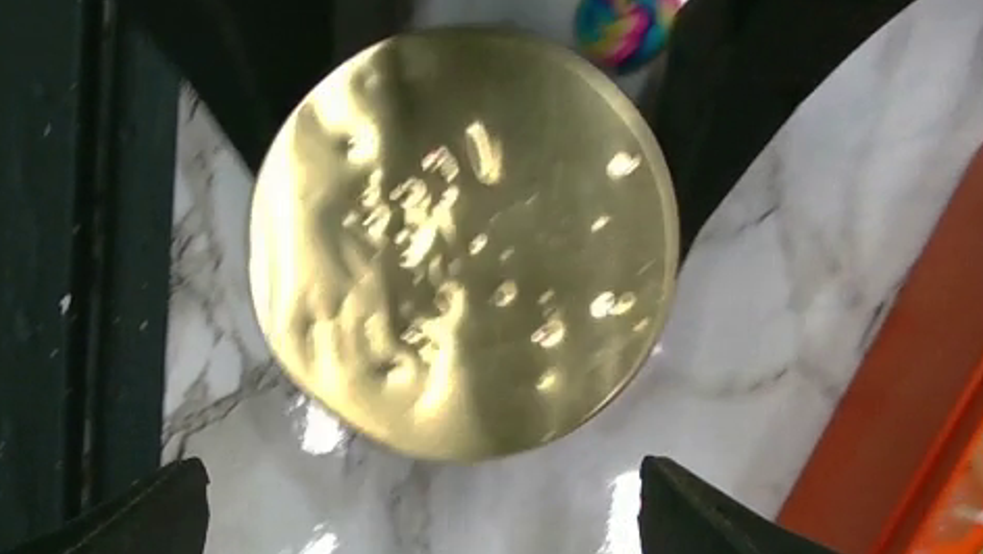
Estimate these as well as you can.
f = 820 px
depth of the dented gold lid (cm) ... 15.3
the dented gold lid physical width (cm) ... 8.0
